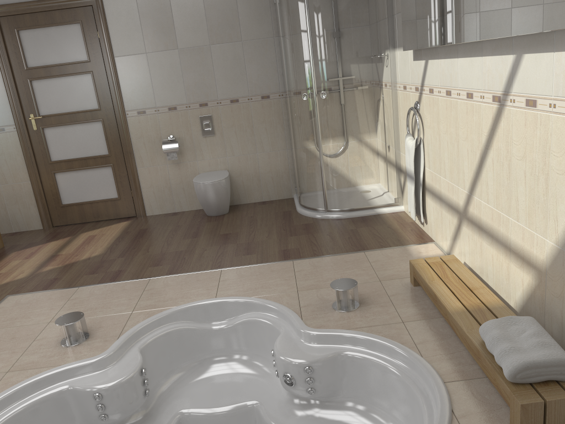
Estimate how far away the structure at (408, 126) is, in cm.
348.9
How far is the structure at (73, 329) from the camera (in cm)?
267.2
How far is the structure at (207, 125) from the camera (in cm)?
480.6
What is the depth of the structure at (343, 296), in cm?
267.8
